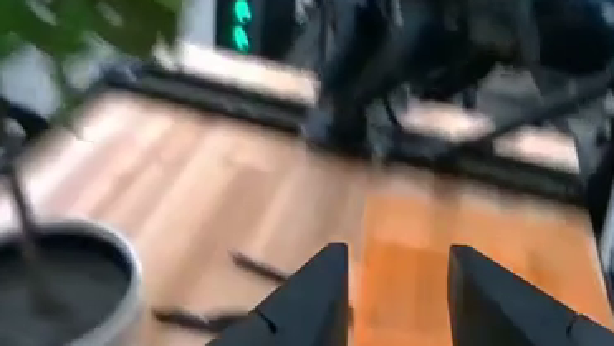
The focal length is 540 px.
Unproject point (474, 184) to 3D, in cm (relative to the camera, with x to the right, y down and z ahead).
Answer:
(23.9, 1.6, 74.5)

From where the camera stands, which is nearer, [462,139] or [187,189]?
[187,189]

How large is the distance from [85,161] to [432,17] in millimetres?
485

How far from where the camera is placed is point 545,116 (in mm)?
684

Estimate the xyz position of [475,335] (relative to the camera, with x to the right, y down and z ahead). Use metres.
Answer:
(0.028, 0.027, 0.085)

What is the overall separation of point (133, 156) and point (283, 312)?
26.71 inches

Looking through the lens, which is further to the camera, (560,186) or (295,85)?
(295,85)

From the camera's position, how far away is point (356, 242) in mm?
634

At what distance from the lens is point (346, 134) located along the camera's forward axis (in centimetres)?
76.2

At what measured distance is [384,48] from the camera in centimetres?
67.0

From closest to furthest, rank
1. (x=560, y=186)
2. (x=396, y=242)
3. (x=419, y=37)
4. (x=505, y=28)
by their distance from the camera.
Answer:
(x=505, y=28) < (x=419, y=37) < (x=396, y=242) < (x=560, y=186)

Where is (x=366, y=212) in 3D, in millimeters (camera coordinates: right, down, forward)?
(73, 48, 640)

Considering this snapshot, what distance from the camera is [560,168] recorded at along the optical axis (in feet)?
2.562

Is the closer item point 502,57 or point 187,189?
point 502,57

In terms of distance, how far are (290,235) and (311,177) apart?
4.48 inches

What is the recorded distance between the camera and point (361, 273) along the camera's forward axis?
594mm

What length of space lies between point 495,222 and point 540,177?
188 mm

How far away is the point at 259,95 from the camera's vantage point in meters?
0.841

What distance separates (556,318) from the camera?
0.232ft

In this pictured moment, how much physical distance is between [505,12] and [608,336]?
329 millimetres

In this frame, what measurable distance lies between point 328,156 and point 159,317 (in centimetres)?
33.3

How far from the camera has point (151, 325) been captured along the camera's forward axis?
1.713 ft

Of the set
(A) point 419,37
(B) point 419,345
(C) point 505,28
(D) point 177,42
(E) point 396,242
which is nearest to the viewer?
(D) point 177,42
